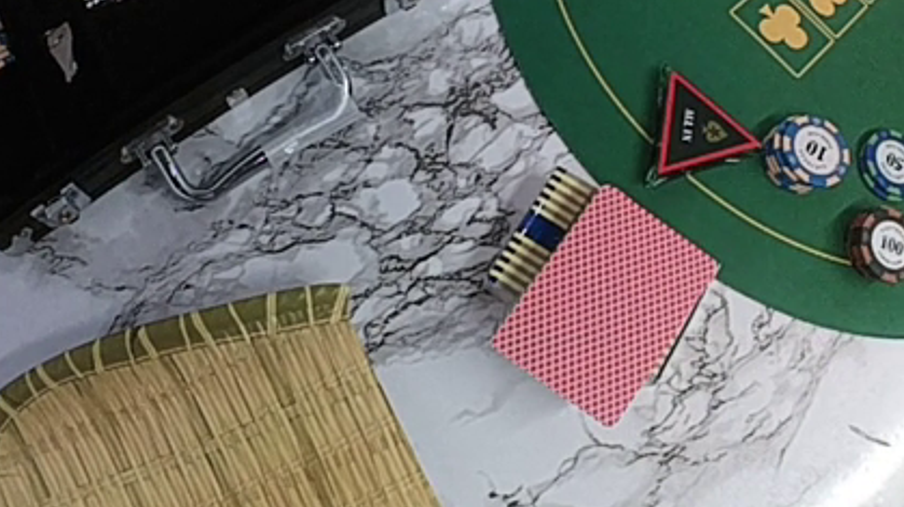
Would the red-backed card deck appear on the left or right if this photo were shown mirrored?
Answer: Left
Which image half, left or right, should the arm drop a lid in so it is on the other side from the dark red-edged triangle?
Answer: Left
